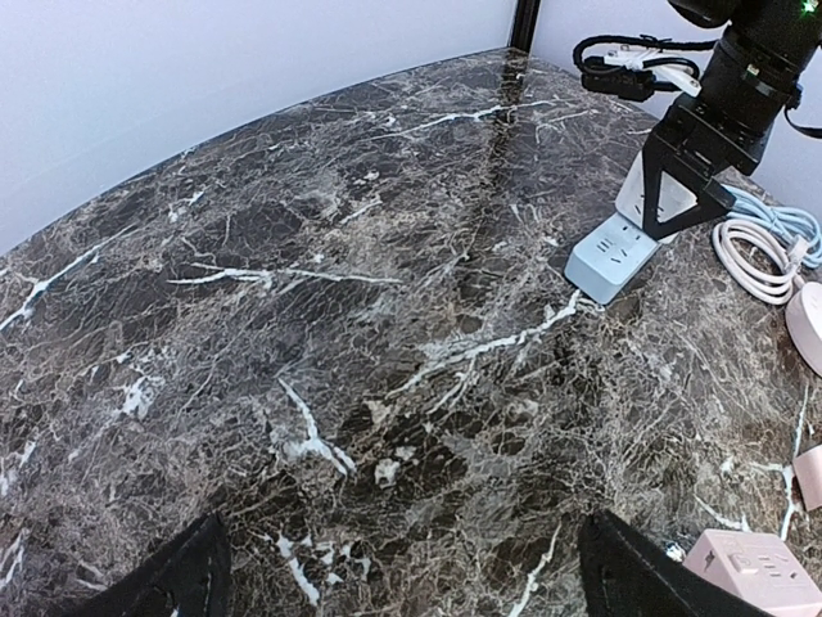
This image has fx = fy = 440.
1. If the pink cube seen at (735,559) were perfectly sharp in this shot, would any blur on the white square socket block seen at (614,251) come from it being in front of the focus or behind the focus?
behind the focus
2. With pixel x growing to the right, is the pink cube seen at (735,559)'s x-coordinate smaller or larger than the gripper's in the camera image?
larger
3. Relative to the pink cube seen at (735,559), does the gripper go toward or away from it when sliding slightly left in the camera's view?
away from
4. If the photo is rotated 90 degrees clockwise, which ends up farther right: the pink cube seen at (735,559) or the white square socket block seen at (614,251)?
the white square socket block
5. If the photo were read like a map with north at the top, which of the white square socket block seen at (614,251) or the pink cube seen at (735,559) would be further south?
the pink cube
